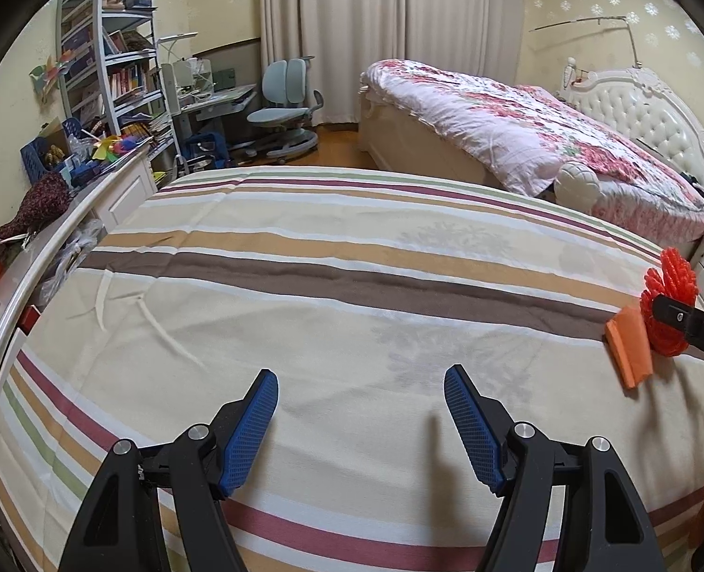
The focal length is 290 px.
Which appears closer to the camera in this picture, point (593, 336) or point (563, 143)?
point (593, 336)

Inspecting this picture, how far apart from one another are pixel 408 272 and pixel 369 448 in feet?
0.373

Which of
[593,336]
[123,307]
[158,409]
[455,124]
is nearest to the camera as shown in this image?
[158,409]

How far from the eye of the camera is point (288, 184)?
0.288 m

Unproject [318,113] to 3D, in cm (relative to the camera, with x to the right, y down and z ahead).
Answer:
(-31.8, -158.5, 230.1)

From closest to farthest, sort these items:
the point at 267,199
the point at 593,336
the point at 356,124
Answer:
1. the point at 593,336
2. the point at 267,199
3. the point at 356,124

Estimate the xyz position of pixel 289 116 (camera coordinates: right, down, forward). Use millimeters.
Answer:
(-443, -1194, 1745)

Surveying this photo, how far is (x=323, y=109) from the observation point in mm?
2282

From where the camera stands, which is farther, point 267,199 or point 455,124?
point 455,124

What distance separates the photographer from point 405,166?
1237 millimetres

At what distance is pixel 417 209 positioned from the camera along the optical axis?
0.799 feet

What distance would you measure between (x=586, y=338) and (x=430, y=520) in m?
0.149

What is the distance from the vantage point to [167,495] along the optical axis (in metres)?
0.088

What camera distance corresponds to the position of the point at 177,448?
2.44 inches

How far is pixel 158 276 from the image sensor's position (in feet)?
0.632

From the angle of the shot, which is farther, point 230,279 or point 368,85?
point 368,85

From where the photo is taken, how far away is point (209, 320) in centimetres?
16.1

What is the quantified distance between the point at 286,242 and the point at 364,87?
6.382 ft

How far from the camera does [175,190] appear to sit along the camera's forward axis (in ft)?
1.030

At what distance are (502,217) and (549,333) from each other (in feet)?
0.430

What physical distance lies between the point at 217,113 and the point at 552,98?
7.969ft

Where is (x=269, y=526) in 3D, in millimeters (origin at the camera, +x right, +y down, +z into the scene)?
(-35, 97, 84)

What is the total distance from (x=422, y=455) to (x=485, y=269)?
0.133 m
